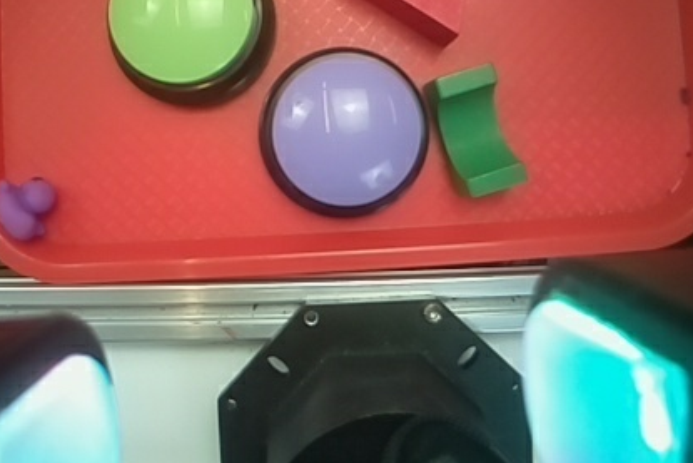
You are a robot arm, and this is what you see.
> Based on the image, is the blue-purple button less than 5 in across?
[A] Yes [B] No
[A] Yes
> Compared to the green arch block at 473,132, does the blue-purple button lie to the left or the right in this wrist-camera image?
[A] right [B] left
[B] left
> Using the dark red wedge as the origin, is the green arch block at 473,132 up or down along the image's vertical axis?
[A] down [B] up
[A] down
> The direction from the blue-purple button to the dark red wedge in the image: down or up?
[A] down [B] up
[B] up
